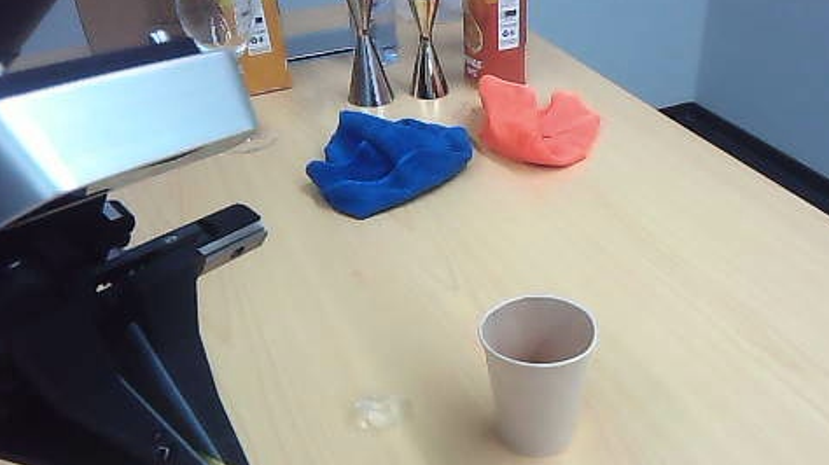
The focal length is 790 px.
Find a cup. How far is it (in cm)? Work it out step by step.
Pixel: (536, 338)
Opposite edges: (538, 296), (538, 455)
Size in pixels = 455 − 296 = 159 px
Actual size ≈ 10.9 cm
Distance = focal length × actual size / size in pixels = 790 × 10.9 / 159 = 54.2 cm
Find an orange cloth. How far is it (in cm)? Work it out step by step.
Pixel: (555, 137)
Opposite edges: (485, 113), (595, 137)
Size in pixels = √((595 − 485)² + (137 − 113)²) = 113 px
Actual size ≈ 13.0 cm
Distance = focal length × actual size / size in pixels = 790 × 13.0 / 113 = 90.9 cm
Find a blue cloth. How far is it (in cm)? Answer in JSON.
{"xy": [380, 163], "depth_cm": 84.9}
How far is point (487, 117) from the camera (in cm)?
91.3
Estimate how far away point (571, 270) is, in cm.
72.7
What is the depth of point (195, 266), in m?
0.256
